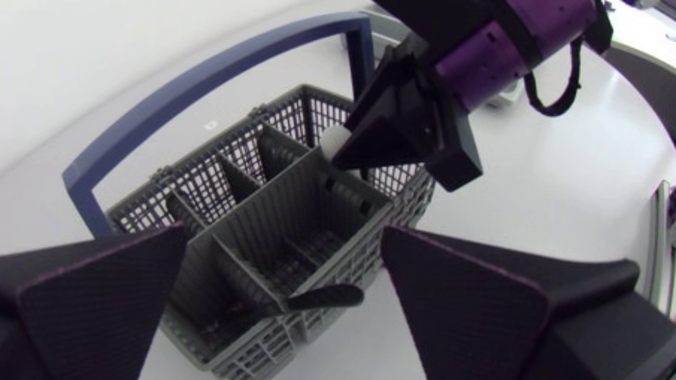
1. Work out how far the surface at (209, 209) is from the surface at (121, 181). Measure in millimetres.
210 mm
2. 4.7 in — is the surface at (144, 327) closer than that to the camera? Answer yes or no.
yes
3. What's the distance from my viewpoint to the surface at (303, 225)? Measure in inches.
It's roughly 11 in from the lens.
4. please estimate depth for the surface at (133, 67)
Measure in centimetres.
The camera is 56 cm from the surface at (133, 67).
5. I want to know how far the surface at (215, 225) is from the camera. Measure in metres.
I'd estimate 0.21 m.
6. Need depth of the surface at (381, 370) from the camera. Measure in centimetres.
Depth: 25 cm.
